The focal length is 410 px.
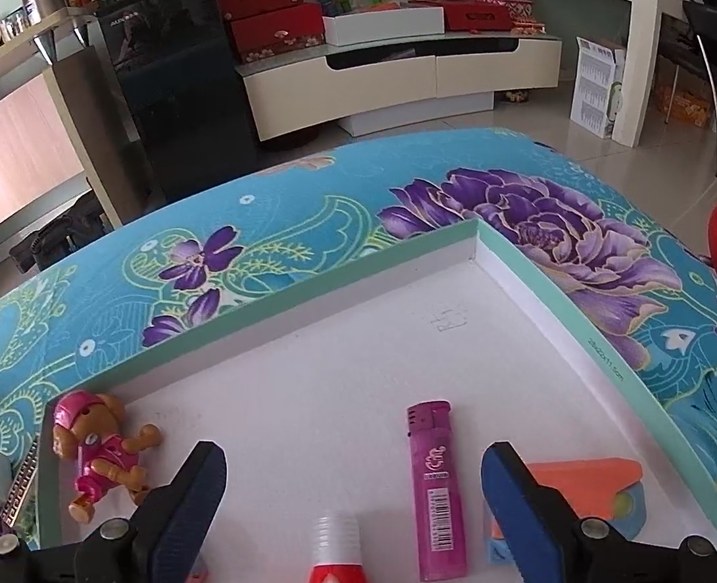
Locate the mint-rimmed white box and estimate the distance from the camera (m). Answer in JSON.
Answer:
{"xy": [550, 297], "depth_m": 0.197}

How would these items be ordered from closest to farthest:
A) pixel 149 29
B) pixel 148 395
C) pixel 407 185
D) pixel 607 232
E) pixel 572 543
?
pixel 572 543
pixel 148 395
pixel 607 232
pixel 407 185
pixel 149 29

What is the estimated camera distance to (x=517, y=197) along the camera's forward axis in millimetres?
296

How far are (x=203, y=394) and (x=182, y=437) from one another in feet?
0.090

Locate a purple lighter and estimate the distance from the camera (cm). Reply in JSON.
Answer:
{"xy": [437, 493], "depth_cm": 14.7}

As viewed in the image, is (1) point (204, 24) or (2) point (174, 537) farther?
(1) point (204, 24)

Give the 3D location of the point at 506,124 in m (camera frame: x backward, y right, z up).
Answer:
(-1.433, 0.583, 0.679)

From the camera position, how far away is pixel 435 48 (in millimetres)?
1217

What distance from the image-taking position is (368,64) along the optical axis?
1162 mm

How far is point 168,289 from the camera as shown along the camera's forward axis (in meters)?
0.270

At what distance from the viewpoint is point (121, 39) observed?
2.560 ft

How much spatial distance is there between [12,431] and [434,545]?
0.967 feet

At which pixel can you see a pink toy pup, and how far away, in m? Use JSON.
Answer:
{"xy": [103, 456], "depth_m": 0.153}

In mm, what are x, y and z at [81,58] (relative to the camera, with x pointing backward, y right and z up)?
(-793, -758, 686)

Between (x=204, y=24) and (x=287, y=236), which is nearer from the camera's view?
(x=287, y=236)

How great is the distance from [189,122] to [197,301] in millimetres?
1006

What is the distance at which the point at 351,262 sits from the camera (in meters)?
0.223

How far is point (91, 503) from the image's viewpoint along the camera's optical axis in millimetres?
133

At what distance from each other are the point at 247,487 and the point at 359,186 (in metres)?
0.241

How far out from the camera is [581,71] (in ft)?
4.180
